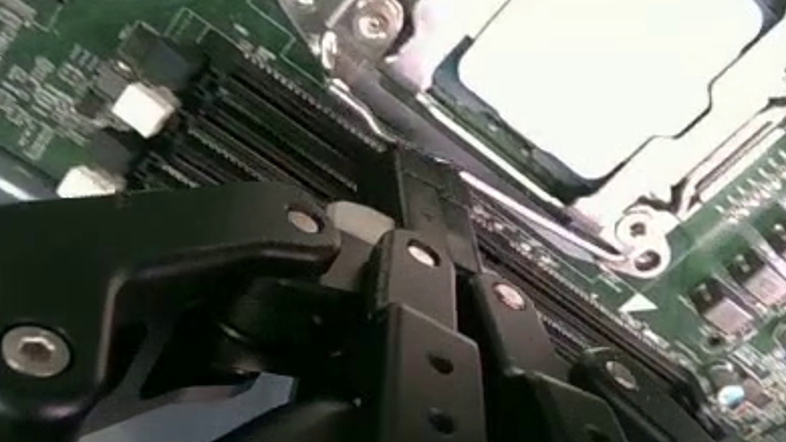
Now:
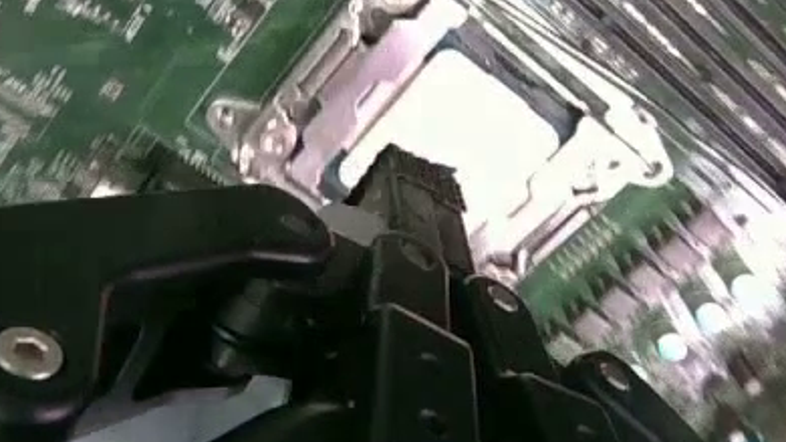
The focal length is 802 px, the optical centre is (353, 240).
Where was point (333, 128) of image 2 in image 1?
[455, 5]
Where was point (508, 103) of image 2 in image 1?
out of view
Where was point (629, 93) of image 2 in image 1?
out of view
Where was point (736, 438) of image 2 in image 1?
out of view
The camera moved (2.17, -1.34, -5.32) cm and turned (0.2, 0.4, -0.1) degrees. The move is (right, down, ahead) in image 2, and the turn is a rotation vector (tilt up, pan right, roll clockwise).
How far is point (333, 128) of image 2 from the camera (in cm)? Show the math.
Same point in image 1: (455, 5)
Lens distortion: small
Without the rotation = (455, 5) rotated by (-0.2, -0.4, 0.1) degrees = (450, 8)
Shift in y = 8 − 128 = -120 px
Pixels from centre = 8 − 240 = -232 px
Depth = (focal length × move down − pixels from centre × move ahead) ÷ shift = (802 × (-1.34) − (-232) × (-5.32)) ÷ (-120) = (-1074.68 − 1234.24) ÷ (-120) = -2308.92 ÷ (-120) = 19.2 cm
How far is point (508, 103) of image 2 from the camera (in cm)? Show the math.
Same point in image 1: out of view, so can't triangulate
Depth ≈ 18.9 cm
